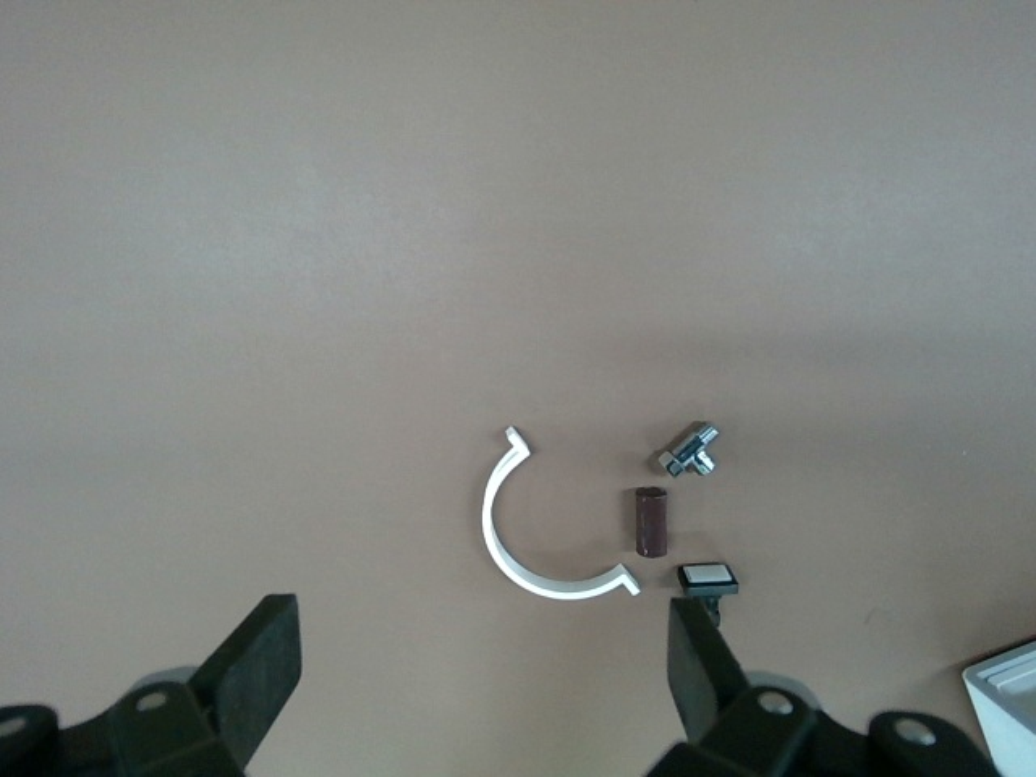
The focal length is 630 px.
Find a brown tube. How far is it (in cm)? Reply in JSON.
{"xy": [653, 543], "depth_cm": 58.3}
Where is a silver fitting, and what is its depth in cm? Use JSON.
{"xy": [688, 454], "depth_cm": 57.5}
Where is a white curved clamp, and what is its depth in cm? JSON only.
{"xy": [556, 590], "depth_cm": 60.0}
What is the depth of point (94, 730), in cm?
10.5
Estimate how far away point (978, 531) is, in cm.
61.3
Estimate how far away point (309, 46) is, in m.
0.530
